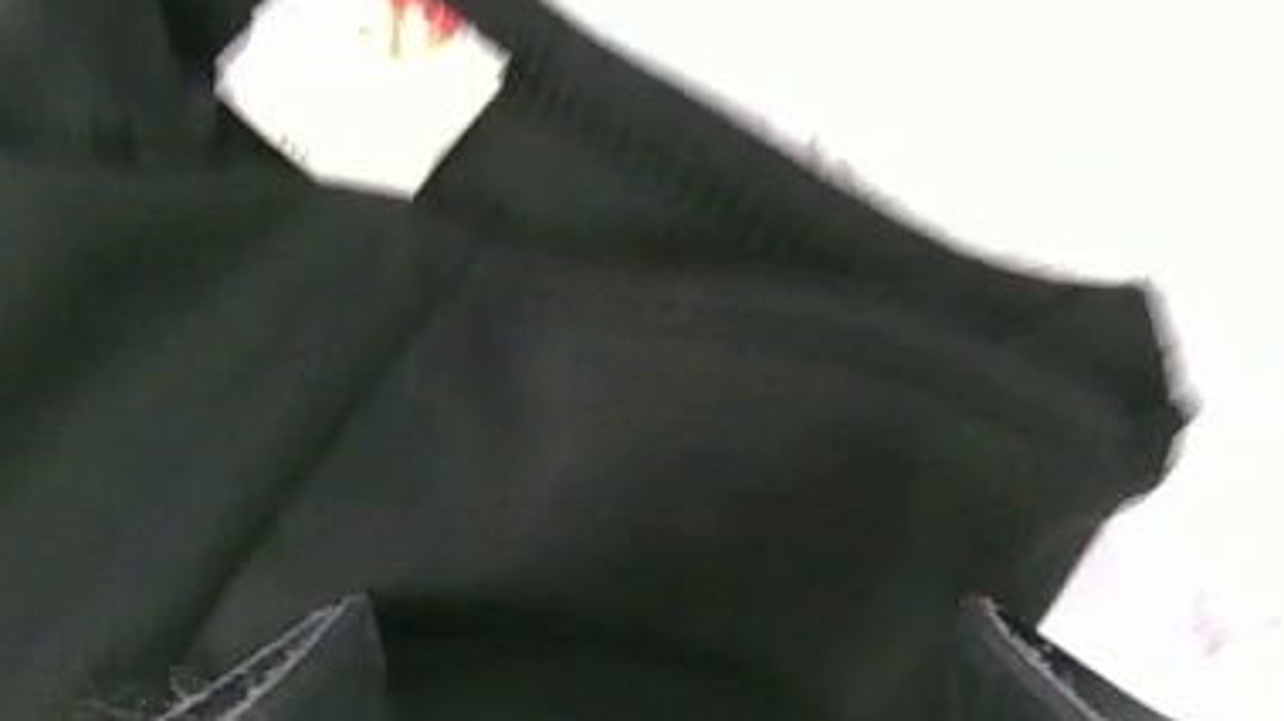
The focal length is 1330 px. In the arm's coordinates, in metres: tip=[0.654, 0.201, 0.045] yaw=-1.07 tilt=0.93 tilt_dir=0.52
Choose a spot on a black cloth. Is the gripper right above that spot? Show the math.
Black cloth: at (18, 401)
Going straight down, the gripper lands at: (666, 630)
Error right in the picture ≈ -0.085 m
Error up in the picture ≈ 0.030 m
Picture right, in the arm's axes = (cos(yaw), sin(yaw)) = (cos(-1.07), sin(-1.07)) = (0.480, -0.877)
Picture up, in the arm's axes = (-sin(yaw), cos(yaw)) = (0.877, 0.480)
Move = error right * picture right + error up * picture up = -0.085 * (0.480, -0.877) + 0.030 * (0.877, 0.480) = (-0.014, 0.089) m
Target = tip + move = (0.654, 0.201) + (-0.014, 0.089) = (0.640, 0.290) m
Distance to move = sqrt((-0.014)^2 + 0.089^2) = 0.090 m
Lined up (within 0.02 m)? 0.090 >= 0.02, so no
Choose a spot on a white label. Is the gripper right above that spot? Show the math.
White label: at (357, 72)
Going straight down, the gripper lands at: (666, 630)
Error right in the picture ≈ -0.041 m
Error up in the picture ≈ 0.074 m
Picture right, in the arm's axes = (cos(yaw), sin(yaw)) = (cos(-1.07), sin(-1.07)) = (0.480, -0.877)
Picture up, in the arm's axes = (-sin(yaw), cos(yaw)) = (0.877, 0.480)
Move = error right * picture right + error up * picture up = -0.041 * (0.480, -0.877) + 0.074 * (0.877, 0.480) = (0.045, 0.071) m
Target = tip + move = (0.654, 0.201) + (0.045, 0.071) = (0.699, 0.272) m
Distance to move = sqrt(0.045^2 + 0.071^2) = 0.084 m
Lined up (within 0.02 m)? 0.084 >= 0.02, so no
